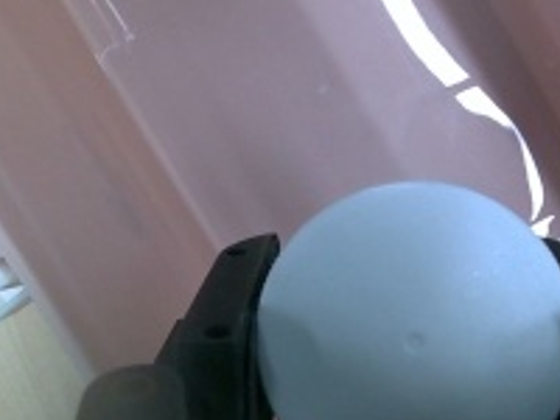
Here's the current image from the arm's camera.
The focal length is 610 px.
pixel x=429, y=88 camera distance = 23.6 cm.
measured distance pixel x=217, y=183 to the pale blue-grey ball @ x=413, y=337 = 18.0 cm.
farther object (pixel x=345, y=37 | the pale blue-grey ball @ x=413, y=337) = Pixel x=345, y=37.
pixel x=555, y=102 distance from lens = 23.0 cm.
